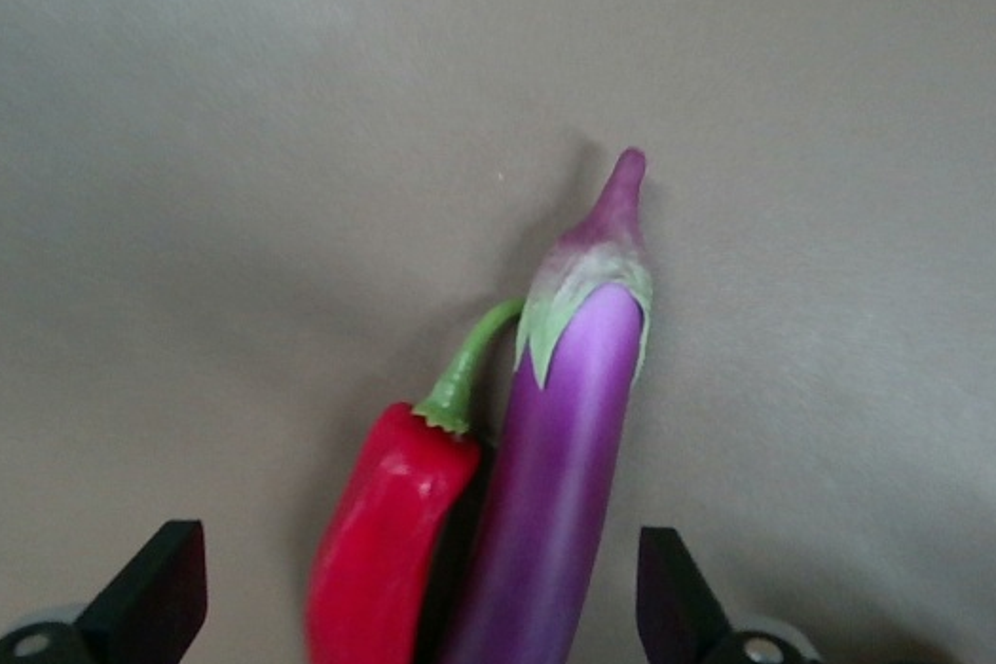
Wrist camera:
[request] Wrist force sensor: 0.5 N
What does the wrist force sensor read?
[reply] 0.5 N
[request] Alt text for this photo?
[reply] A red pepper and a long purple eggplant lie side by side on a plain grayish surface.
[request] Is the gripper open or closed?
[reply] It's open.
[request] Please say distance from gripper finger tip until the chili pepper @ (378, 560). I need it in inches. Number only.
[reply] 2.0
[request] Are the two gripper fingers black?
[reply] Yes, both gripper fingers are black.
